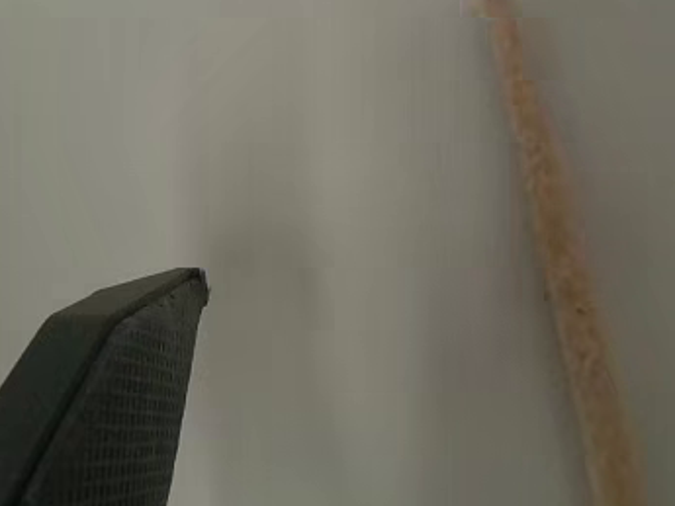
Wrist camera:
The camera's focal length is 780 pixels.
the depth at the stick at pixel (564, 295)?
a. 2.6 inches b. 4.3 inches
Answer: b.
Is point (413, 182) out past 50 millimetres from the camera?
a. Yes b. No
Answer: a.
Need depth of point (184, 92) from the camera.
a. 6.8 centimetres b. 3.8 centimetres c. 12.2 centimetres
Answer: c.
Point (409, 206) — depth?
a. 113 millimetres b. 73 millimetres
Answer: a.
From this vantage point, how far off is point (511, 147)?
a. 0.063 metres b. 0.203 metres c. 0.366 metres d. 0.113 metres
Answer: d.
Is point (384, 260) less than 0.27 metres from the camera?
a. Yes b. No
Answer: a.
